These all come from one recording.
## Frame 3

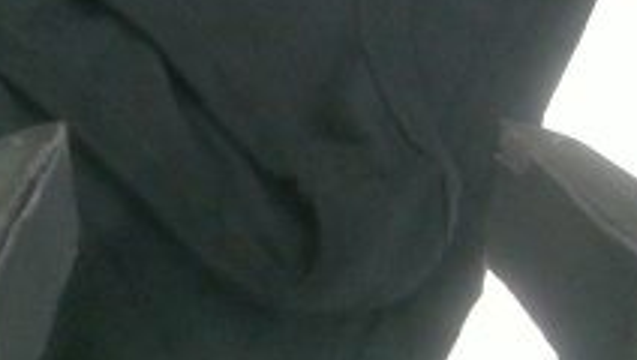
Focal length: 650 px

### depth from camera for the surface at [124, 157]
about 15.2 centimeters

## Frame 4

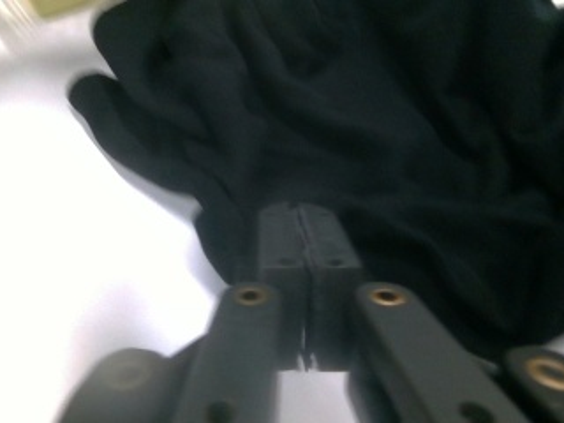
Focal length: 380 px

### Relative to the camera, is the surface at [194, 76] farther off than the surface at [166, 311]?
yes

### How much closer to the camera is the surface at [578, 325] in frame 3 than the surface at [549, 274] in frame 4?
4.9 centimeters

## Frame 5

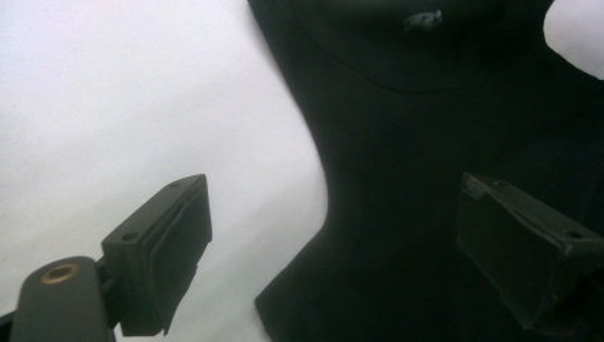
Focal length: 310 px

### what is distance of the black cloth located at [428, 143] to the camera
about 19.5 centimeters

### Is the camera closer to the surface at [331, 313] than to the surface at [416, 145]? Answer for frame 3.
yes

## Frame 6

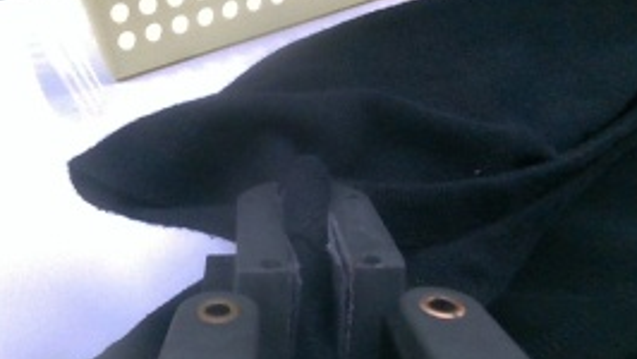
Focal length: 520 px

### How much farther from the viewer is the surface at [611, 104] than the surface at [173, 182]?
about 5.7 centimeters

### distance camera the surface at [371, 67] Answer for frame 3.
about 19.2 centimeters

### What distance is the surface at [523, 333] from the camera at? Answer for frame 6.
about 14.4 centimeters

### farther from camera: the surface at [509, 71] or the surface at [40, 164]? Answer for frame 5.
the surface at [509, 71]

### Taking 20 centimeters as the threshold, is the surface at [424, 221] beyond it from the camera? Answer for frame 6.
no

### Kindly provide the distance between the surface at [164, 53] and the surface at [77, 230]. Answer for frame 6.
about 12.5 centimeters

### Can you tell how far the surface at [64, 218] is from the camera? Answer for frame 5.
about 14.0 centimeters

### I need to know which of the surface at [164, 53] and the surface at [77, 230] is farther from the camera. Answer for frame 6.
the surface at [164, 53]

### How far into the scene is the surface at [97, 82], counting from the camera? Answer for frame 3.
about 15.7 centimeters

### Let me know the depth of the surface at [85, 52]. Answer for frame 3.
about 16.0 centimeters

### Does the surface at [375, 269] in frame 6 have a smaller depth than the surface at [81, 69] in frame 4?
yes

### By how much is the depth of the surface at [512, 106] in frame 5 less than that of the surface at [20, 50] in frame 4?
7.5 centimeters

